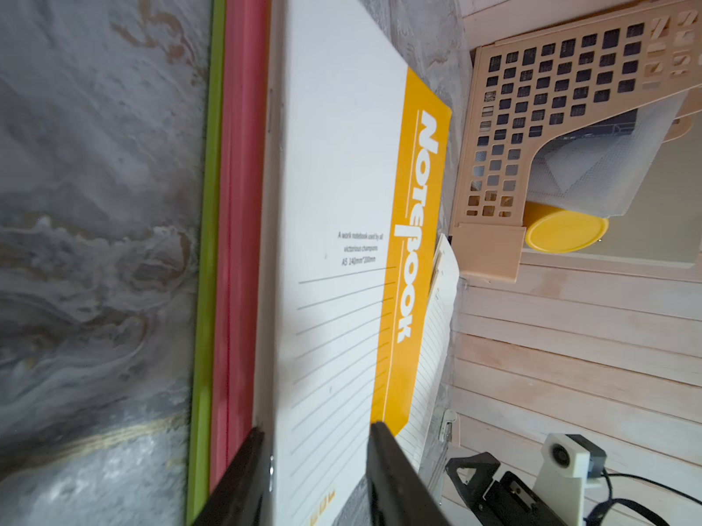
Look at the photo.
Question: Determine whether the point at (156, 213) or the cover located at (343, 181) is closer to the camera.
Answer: Closer: the point at (156, 213)

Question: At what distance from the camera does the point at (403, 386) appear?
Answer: It's about 7.9 inches away.

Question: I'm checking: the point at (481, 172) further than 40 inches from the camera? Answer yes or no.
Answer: No

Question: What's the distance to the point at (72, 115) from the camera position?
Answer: Depth: 2.5 inches.

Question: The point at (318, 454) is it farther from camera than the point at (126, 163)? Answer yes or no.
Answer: Yes

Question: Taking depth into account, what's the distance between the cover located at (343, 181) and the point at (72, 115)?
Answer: ~3.2 inches

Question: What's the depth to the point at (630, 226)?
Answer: It's 20.3 inches away.

